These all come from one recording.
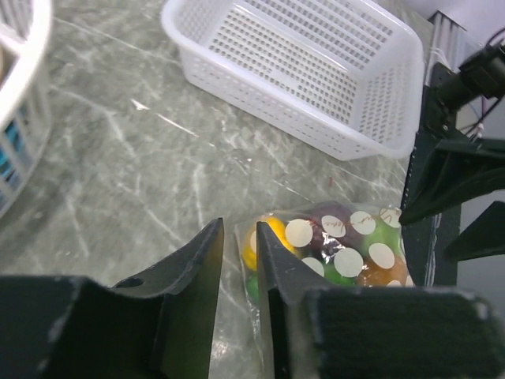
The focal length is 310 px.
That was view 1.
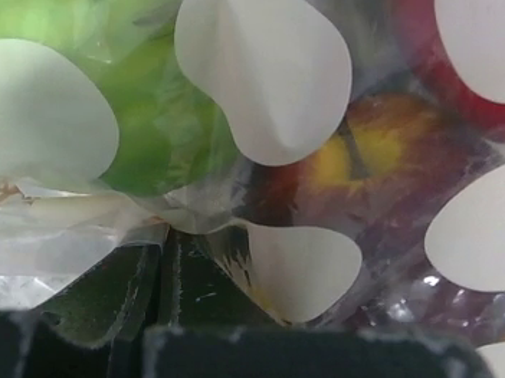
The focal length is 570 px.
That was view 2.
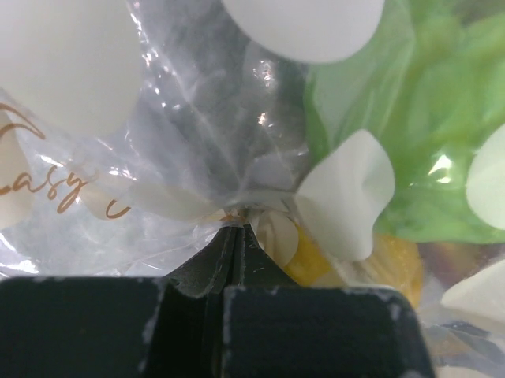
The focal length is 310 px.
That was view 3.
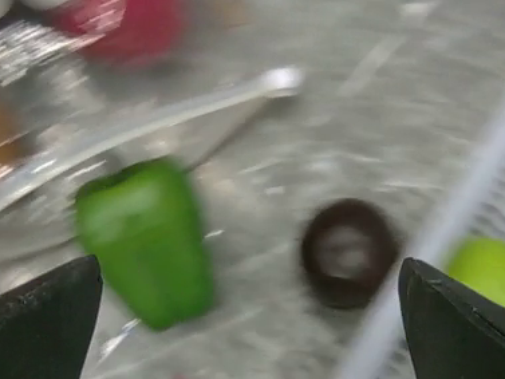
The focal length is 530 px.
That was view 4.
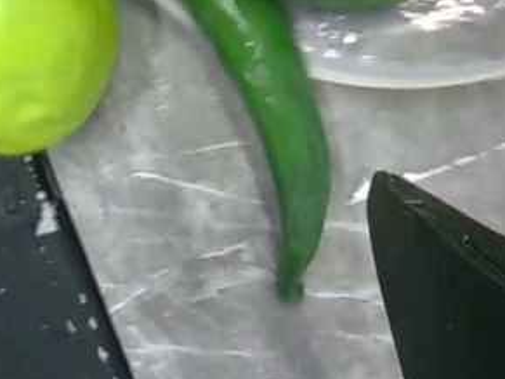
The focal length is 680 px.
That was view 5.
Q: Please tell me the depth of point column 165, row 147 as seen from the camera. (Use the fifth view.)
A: Estimated at 0.27 m.
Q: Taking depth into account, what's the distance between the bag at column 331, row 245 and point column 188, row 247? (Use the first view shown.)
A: 0.25 m
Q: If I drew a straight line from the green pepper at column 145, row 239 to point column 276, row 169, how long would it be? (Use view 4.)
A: Roughly 0.11 m in a straight line.
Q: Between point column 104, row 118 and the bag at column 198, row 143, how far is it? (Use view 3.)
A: ~0.04 m
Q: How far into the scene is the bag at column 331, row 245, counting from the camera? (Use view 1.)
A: 0.33 m from the camera.
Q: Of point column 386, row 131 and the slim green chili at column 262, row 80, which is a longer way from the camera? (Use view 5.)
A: Point column 386, row 131, I'd say.
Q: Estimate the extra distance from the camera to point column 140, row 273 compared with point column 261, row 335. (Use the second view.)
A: Depth difference is 0.06 m.
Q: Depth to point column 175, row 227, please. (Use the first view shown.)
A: Roughly 0.37 m.
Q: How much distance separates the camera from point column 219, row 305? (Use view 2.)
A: 0.08 m from the camera.
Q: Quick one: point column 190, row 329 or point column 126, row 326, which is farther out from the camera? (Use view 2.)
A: Point column 126, row 326.
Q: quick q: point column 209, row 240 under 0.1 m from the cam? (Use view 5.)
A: No
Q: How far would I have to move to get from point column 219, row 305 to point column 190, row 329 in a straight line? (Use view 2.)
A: About 0.05 m.
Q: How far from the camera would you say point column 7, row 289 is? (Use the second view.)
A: 0.19 m from the camera.
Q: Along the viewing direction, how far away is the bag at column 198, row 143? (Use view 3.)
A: Looks like 0.13 m.
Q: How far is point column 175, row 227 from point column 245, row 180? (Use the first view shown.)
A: Approximately 0.11 m.
